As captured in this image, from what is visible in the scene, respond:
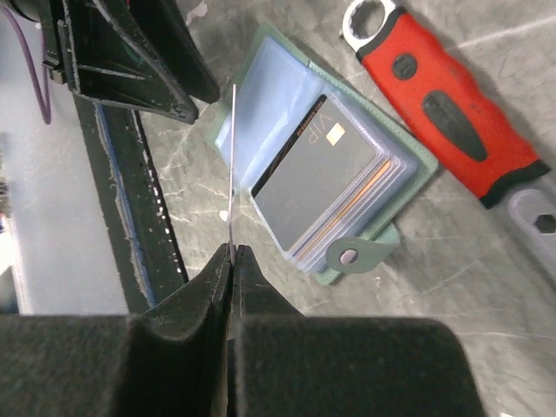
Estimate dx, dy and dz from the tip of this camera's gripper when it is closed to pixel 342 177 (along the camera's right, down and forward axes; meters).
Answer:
(0.053, -0.035, 0.064)

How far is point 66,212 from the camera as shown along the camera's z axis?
52.7 centimetres

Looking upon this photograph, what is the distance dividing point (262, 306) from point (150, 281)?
1.092ft

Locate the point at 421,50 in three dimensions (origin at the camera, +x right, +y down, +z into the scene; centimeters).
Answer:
(7.0, -7.8, 19.1)

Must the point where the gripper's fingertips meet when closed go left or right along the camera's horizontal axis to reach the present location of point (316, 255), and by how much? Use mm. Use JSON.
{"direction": "right", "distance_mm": 40}

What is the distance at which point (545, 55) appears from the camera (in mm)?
172

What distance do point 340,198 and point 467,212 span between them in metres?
0.06

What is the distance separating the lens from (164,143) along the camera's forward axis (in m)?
0.36

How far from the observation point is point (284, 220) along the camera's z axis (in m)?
0.24

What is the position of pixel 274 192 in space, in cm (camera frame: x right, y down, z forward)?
(-0.3, -1.1, 24.9)

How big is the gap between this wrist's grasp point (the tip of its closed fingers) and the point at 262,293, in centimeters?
5.6

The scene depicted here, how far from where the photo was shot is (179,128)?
34.3cm

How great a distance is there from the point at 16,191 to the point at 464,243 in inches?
30.51

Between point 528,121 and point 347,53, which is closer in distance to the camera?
point 528,121

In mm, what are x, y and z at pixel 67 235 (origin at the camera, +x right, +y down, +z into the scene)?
(-311, 40, 531)

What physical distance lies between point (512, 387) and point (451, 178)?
0.340ft

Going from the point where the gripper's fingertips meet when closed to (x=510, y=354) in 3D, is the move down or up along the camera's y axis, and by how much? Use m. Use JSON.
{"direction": "down", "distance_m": 0.052}

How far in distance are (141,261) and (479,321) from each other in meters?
0.32

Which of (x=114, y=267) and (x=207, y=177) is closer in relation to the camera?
(x=207, y=177)

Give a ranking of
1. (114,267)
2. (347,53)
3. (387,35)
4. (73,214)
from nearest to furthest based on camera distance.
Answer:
(387,35) < (347,53) < (114,267) < (73,214)

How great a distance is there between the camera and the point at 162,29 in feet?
0.81

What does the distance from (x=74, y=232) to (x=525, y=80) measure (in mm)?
528

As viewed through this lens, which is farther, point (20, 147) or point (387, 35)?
point (20, 147)

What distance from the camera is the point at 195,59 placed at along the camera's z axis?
25.7 cm

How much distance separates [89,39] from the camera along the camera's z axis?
225mm

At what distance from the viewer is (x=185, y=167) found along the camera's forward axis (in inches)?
13.44

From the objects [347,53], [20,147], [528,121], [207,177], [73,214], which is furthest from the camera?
[20,147]
